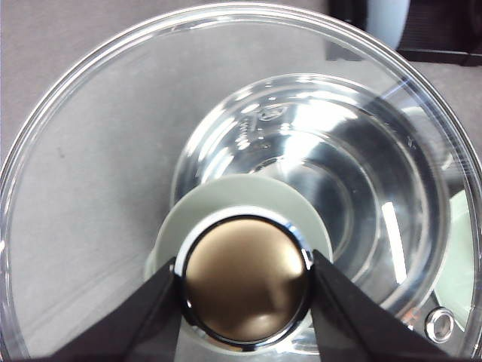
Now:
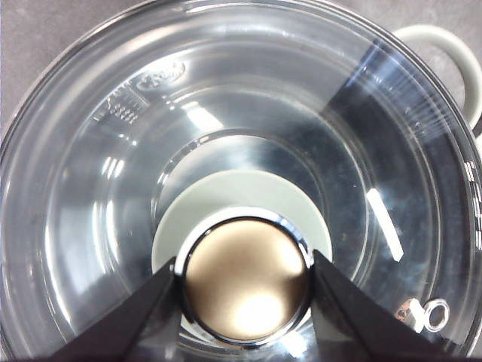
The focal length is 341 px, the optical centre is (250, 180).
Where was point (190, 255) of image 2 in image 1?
moved
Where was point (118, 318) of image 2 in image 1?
on the gripper
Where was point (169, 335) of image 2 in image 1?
on the gripper
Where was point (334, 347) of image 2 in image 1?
on the gripper
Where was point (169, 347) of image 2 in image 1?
on the gripper
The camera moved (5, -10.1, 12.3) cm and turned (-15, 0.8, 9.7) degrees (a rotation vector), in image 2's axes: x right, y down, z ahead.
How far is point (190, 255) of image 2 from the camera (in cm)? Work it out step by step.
Match in image 1: it moved, so can't triangulate
Estimated depth ~ 10.6 cm
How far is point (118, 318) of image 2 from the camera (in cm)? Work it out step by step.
Match in image 1: it moves with the camera, so can't triangulate
Estimated depth ~ 8.2 cm
